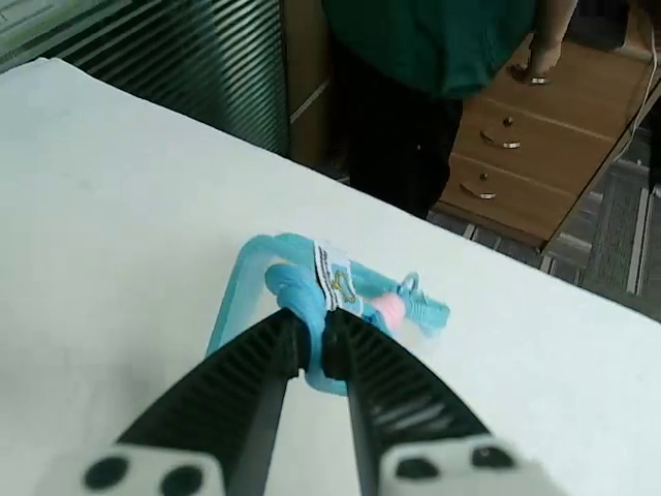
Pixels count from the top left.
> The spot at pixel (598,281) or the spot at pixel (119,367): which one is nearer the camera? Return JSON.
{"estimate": "spot at pixel (119,367)"}
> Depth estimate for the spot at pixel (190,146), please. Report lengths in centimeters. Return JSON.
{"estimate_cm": 54.7}
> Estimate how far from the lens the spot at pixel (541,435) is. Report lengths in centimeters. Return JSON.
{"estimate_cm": 38.2}
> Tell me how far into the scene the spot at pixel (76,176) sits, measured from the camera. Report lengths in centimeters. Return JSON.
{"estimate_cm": 50.4}
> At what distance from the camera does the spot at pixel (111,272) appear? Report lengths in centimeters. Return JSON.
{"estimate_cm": 45.4}
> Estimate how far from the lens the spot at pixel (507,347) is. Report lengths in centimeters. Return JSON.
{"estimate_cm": 42.5}
